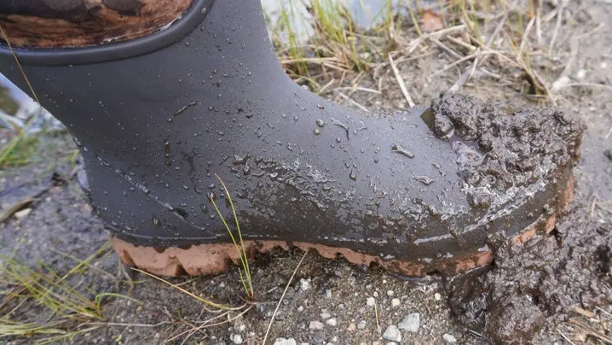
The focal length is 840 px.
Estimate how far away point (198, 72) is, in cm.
48.3
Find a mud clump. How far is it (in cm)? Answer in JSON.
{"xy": [507, 141], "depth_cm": 54.2}
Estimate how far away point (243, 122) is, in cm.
51.7
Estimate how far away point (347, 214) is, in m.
0.534
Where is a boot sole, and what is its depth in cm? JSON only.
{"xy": [230, 254], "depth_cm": 57.9}
